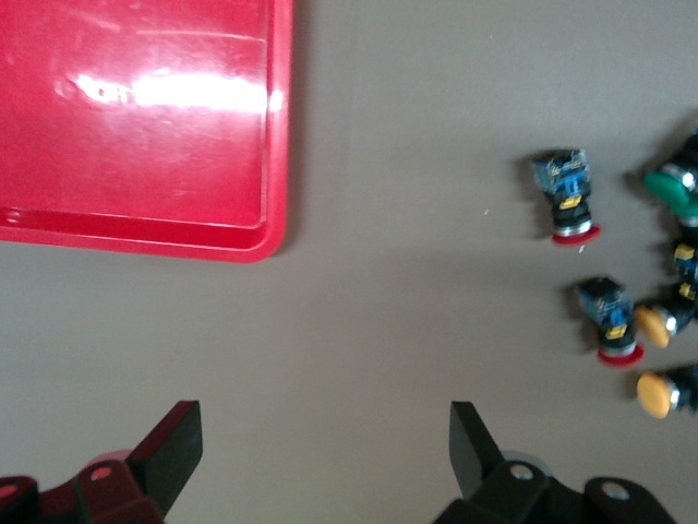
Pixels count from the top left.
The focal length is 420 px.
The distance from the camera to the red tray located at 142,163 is 37cm.
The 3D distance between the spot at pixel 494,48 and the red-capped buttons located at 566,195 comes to 13cm.
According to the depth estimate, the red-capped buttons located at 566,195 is 34cm from the camera.
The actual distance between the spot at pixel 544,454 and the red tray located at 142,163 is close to 50cm.
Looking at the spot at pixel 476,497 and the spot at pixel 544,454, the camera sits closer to the spot at pixel 476,497.
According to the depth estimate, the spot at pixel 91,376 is 45cm from the camera.
